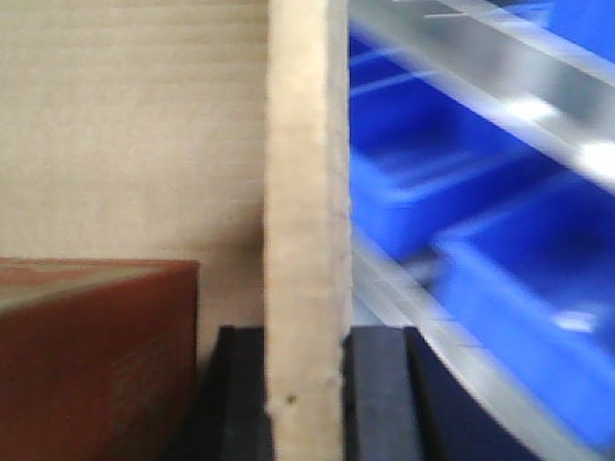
distance camera to the point at (117, 17): 10.6 in
the point at (409, 430) range from camera: 3.5 in
range to the point at (300, 267): 3.1 in
depth at the point at (136, 317): 7.1 in
